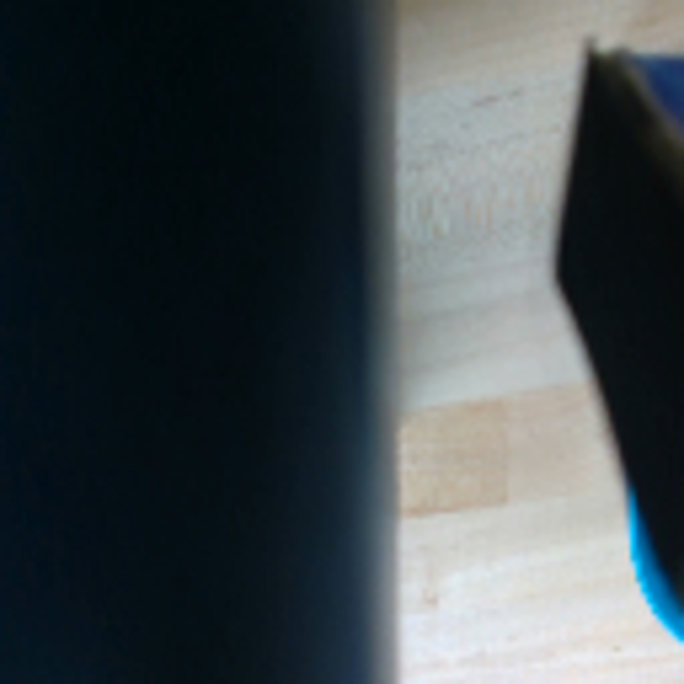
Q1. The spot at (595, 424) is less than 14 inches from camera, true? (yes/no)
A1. Yes.

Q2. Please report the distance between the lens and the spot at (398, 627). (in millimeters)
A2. Approximately 252 millimeters.

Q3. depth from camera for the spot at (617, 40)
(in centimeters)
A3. Approximately 16.5 centimeters.

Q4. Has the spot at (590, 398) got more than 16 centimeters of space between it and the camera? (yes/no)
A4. Yes.

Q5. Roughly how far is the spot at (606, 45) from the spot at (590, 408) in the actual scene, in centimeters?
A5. Approximately 8.4 centimeters.

